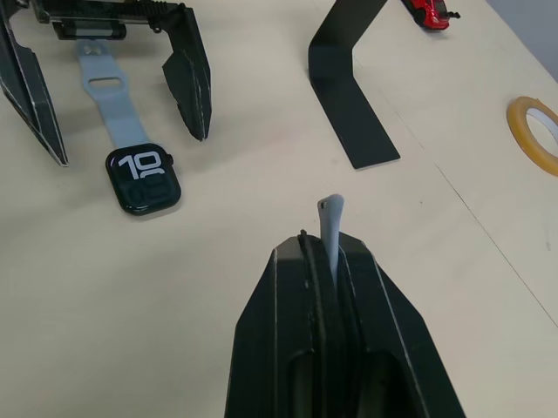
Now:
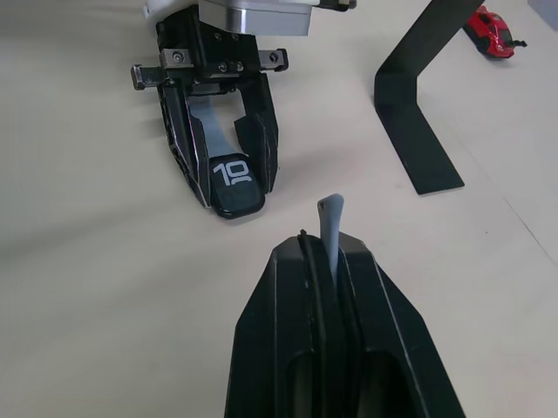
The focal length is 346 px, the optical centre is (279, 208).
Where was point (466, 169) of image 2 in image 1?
[401, 143]
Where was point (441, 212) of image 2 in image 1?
[378, 185]
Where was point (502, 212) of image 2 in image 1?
[437, 183]
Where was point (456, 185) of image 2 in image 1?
[392, 157]
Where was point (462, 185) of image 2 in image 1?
[398, 157]
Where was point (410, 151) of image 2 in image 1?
[346, 125]
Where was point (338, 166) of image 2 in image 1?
[270, 143]
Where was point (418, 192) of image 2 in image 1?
[355, 167]
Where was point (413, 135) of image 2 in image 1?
[349, 108]
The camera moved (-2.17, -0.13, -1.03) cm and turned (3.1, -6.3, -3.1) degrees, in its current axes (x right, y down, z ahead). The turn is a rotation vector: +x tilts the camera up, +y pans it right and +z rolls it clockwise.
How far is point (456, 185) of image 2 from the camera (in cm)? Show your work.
In image 1: (392, 157)
Lens distortion: small
Without the rotation = (392, 157) rotated by (-3.1, 6.3, 3.1) degrees = (437, 182)
Shift in x = 437 - 456 = -19 px
Pixels from centre = 437 - 279 = 158 px
Depth = (focal length · move right - pixels from centre · move ahead) / shift = (346 · (-2.17) - 158 · (-1.03)) / (-19) = (-750.82 - (-162.74)) / (-19) = -588.08 / (-19) = 31.0 cm
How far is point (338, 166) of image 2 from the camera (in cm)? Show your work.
In image 1: (270, 143)
Lens distortion: small
Without the rotation = (270, 143) rotated by (-3.1, 6.3, 3.1) degrees = (311, 163)
Shift in x = 311 - 338 = -27 px
Pixels from centre = 311 - 279 = 32 px
Depth = (focal length · move right - pixels from centre · move ahead) / shift = (346 · (-2.17) - 32 · (-1.03)) / (-27) = (-750.82 - (-32.96)) / (-27) = -717.86 / (-27) = 26.6 cm
